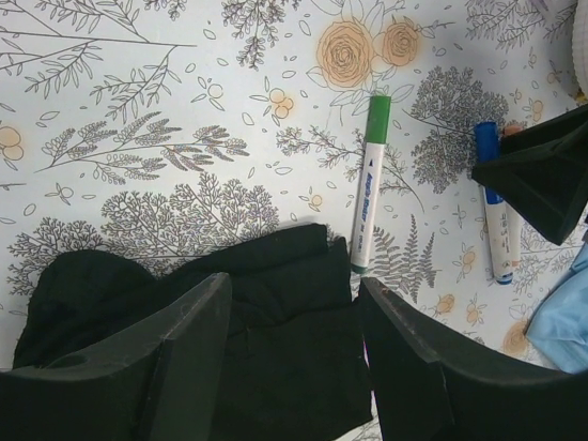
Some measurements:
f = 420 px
<question>How far do you reckon the spot at (x=285, y=338) is from the spot at (x=272, y=285), in millimeters? A rough figure will do. Leave out the unit.</question>
<answer>42</answer>
<question>In this picture, how far from the camera is the spot at (x=25, y=210), in millimeters? A rough figure will do. Leave out the unit.</question>
<answer>218</answer>
<question>Tell me the distance between the camera and the spot at (x=285, y=338). Measure in millimeters. A rough figure will do. Leave out the unit.</question>
<answer>279</answer>
